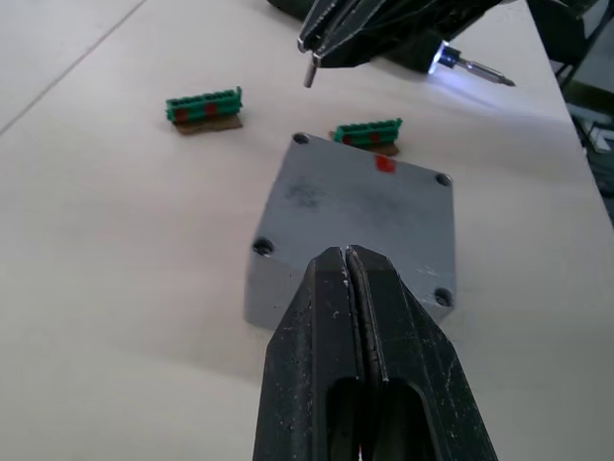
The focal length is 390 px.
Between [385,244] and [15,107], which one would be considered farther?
[15,107]

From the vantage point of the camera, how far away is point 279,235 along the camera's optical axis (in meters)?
0.14

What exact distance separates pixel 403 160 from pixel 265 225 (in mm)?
143

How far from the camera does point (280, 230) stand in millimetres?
139

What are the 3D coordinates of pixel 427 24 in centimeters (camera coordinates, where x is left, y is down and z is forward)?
(-4.4, -7.5, 14.0)

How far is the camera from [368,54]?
5.49 inches

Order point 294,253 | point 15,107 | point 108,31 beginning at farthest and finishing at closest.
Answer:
point 108,31
point 15,107
point 294,253

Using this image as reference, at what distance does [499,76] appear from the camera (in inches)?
12.67

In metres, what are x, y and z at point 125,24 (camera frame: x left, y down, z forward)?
(0.137, -0.155, 0.289)

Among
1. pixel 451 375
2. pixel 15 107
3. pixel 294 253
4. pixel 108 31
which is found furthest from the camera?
pixel 108 31

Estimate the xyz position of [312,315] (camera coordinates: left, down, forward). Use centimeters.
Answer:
(-0.1, 1.4, 6.6)

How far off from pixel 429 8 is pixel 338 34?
34 mm

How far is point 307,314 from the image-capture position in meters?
0.07

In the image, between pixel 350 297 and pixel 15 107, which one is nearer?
pixel 350 297

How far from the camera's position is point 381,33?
0.13 metres

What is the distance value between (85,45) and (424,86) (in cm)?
25.1

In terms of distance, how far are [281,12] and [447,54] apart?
5.73 inches

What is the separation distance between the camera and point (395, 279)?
0.07 meters

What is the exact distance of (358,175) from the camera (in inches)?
6.34

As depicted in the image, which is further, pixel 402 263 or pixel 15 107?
pixel 15 107

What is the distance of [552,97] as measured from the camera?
1.097ft

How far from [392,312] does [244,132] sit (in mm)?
200

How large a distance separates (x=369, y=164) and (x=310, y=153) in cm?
2.6
